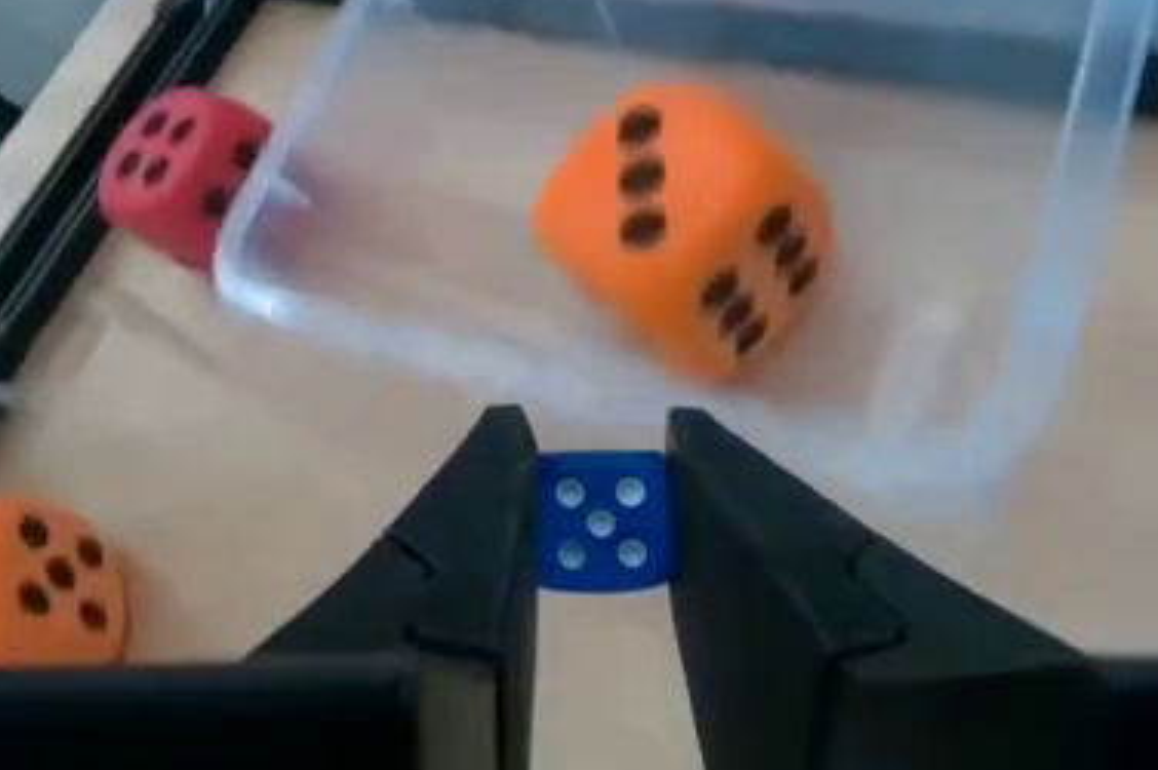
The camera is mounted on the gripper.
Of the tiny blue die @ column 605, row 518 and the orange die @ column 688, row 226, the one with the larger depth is the orange die.
